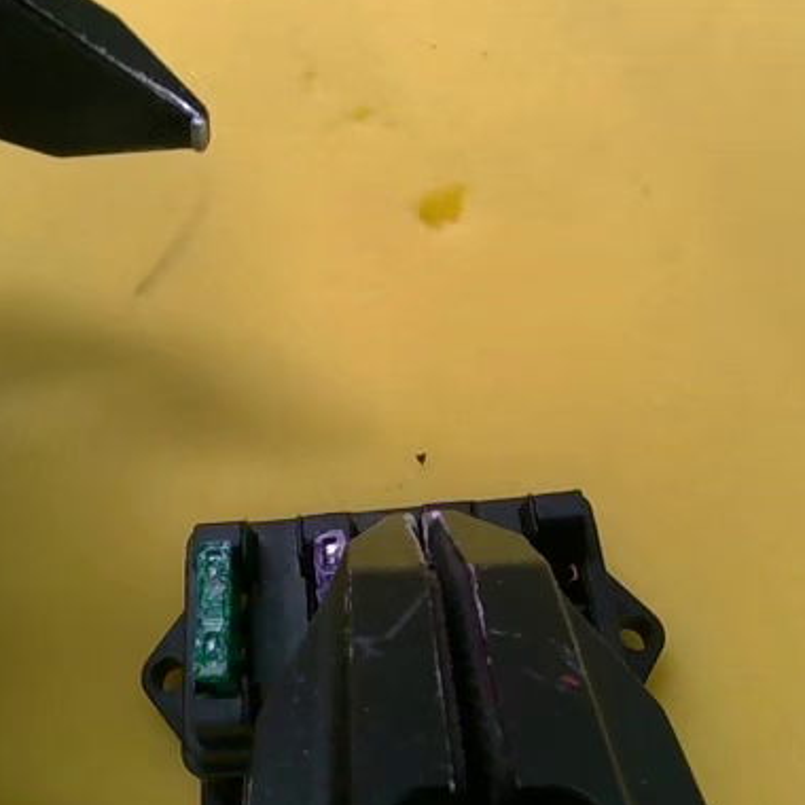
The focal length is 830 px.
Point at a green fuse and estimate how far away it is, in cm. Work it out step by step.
Location: (217, 653)
Edge pixels: (216, 543), (216, 693)
Size in the image = 693 − 543 = 150 px
Real size ≈ 2.3 cm
Depth = focal length × real size ÷ size in the image = 830 × 2.3 ÷ 150 = 12.7 cm
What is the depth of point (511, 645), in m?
0.068
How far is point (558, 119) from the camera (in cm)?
19.3
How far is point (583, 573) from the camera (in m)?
0.130
